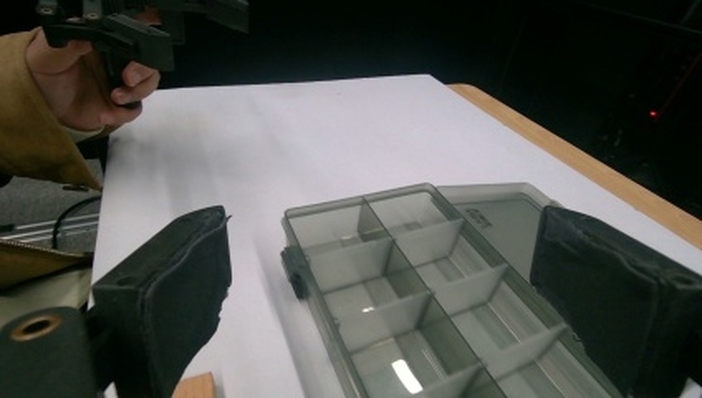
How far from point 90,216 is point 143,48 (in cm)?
120.7

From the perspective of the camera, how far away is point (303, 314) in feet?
0.80

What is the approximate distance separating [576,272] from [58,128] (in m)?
0.36

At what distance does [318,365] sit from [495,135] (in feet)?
1.31

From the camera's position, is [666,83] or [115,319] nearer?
[115,319]

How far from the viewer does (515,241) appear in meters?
0.31

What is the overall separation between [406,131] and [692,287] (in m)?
0.42

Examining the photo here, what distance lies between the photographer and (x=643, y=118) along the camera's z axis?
154.7 centimetres

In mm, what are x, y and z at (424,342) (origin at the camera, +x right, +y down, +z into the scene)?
(48, 93, 233)

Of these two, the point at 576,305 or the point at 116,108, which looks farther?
the point at 116,108

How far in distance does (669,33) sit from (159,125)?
1.17 meters

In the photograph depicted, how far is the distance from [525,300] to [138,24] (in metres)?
0.30

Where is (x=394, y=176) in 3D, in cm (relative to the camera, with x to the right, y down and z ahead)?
(4.8, -2.4, 38.7)

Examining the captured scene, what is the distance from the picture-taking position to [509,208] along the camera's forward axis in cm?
34.5

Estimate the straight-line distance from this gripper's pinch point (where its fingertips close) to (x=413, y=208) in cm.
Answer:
20.7

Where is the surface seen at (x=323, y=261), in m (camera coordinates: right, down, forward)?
(-0.017, 0.041, 0.236)

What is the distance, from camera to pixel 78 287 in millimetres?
316

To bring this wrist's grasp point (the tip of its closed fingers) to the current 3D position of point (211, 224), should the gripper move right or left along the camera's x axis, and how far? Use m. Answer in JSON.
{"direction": "left", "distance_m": 0.040}

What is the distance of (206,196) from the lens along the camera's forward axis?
1.072ft

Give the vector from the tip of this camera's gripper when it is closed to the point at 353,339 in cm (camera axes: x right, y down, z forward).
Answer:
(-0.7, 7.7, 10.1)

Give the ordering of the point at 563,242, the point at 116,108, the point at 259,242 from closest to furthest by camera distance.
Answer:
1. the point at 563,242
2. the point at 259,242
3. the point at 116,108

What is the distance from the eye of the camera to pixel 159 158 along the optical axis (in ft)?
1.20

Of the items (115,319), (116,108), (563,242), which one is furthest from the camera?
(116,108)

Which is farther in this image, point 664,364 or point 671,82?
point 671,82

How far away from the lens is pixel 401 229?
1.040 feet

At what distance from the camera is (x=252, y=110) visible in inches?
18.48

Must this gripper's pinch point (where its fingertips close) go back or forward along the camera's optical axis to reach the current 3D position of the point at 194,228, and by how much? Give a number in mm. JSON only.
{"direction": "back", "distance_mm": 35}
